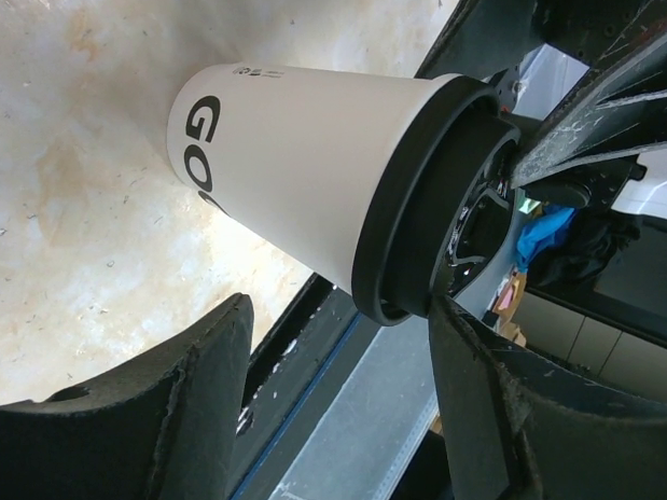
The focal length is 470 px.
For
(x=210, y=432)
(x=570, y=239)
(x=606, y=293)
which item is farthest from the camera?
(x=606, y=293)

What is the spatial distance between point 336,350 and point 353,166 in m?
0.294

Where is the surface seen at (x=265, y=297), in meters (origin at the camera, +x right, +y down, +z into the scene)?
(-0.043, 0.031, 0.298)

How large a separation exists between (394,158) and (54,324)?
0.501 ft

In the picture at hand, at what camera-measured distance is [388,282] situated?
139mm

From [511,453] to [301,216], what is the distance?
93 mm

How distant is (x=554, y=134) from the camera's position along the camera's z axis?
6.05 inches

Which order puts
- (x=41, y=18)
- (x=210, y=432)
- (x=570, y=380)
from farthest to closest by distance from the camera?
(x=41, y=18), (x=210, y=432), (x=570, y=380)

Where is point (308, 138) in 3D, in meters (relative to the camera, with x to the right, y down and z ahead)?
(-0.008, -0.035, 0.144)

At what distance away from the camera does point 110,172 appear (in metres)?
0.182

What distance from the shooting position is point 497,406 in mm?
81

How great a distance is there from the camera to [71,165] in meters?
0.169

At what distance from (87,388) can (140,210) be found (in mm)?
135

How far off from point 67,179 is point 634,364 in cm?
454.2

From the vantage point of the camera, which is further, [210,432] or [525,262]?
[525,262]

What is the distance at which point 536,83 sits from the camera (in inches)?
23.37

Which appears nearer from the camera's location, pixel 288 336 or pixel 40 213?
pixel 40 213

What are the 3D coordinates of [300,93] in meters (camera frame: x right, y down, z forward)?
(-0.011, -0.052, 0.156)

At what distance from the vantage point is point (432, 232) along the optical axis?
0.128 m

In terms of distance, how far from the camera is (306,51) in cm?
24.4

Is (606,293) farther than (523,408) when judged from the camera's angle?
Yes

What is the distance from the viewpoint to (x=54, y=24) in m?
0.148

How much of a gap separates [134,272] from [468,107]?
15.7 cm
